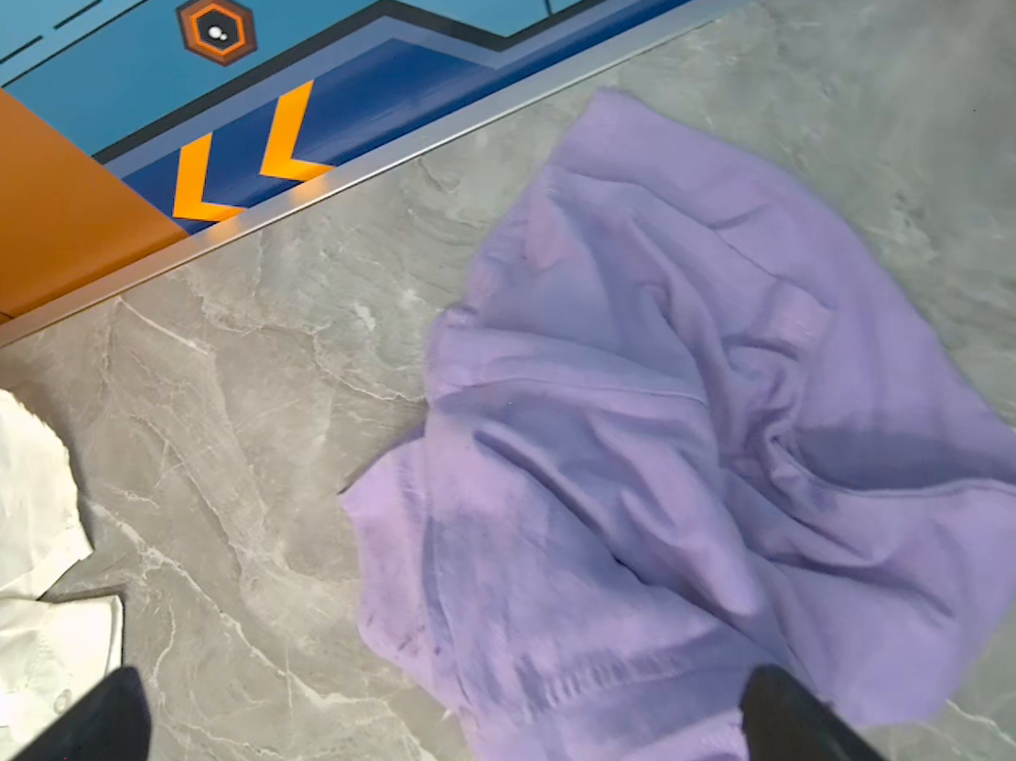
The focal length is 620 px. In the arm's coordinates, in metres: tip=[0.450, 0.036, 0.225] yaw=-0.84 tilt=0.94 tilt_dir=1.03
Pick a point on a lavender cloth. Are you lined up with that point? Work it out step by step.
Lavender cloth: at (712, 479)
Where the gripper would land, going straight down: (576, 663)
Offset right in the image ≈ 0.049 m
Offset up in the image ≈ 0.056 m
Image right, in the arm's axes = (cos(yaw), sin(yaw)) = (cos(-0.84), sin(-0.84)) = (0.667, -0.745)
Image up, in the arm's axes = (-sin(yaw), cos(yaw)) = (0.745, 0.667)
Move = offset right × image right + offset up × image up = 0.049 × (0.667, -0.745) + 0.056 × (0.745, 0.667) = (0.074, 0.001) m
New position = tip + move = (0.450, 0.036) + (0.074, 0.001) = (0.524, 0.037) m
Distance to move = √(0.074² + 0.001²) = 0.074 m
Lined up (within 0.02 m)? 0.074 ≥ 0.02, so no
